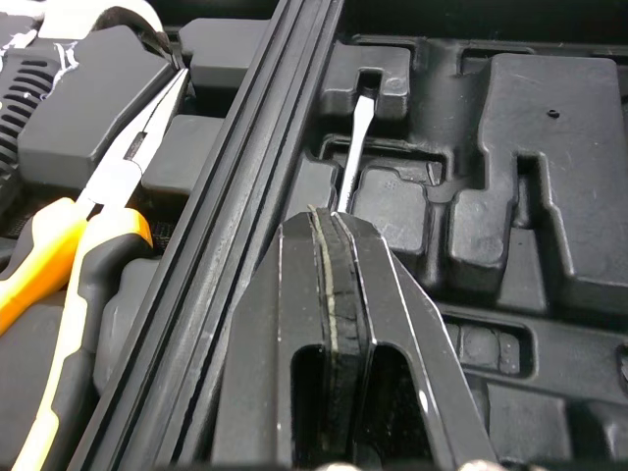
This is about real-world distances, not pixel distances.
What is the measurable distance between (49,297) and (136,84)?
7.5 centimetres

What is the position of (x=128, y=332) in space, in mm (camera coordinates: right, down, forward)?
(-45, 23, 92)

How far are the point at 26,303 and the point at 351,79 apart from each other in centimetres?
11.8

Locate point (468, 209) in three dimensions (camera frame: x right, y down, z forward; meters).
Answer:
(0.042, -0.007, 0.104)

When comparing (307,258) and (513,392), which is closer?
(307,258)

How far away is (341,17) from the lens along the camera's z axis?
14.1cm

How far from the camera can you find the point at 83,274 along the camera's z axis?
3.91 inches

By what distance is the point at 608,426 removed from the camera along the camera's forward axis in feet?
0.25

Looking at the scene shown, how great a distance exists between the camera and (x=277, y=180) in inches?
4.24

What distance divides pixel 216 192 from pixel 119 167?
0.04 meters

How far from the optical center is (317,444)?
63mm

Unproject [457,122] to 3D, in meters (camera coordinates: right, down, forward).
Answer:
(0.049, -0.039, 0.131)

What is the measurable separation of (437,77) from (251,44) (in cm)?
6.9

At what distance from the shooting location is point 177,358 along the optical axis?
8.6cm

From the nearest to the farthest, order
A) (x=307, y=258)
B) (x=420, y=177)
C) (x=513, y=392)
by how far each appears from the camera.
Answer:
(x=307, y=258), (x=513, y=392), (x=420, y=177)

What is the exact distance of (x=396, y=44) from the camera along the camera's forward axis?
0.15m

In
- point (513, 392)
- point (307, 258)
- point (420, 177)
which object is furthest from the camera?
point (420, 177)

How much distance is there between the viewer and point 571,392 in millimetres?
89

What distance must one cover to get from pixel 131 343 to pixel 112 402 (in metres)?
0.01

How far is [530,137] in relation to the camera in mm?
114

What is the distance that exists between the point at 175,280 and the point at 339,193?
51 mm

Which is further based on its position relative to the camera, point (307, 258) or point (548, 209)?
point (548, 209)

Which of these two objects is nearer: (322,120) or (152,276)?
(152,276)
